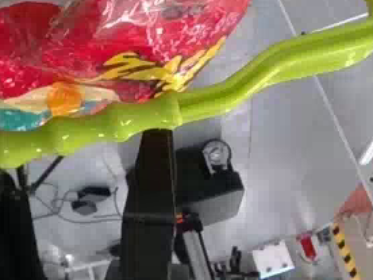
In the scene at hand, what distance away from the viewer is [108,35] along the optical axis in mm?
209

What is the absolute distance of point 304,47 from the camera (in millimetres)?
181

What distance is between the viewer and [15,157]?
163 mm

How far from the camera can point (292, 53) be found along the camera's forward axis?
0.181 m
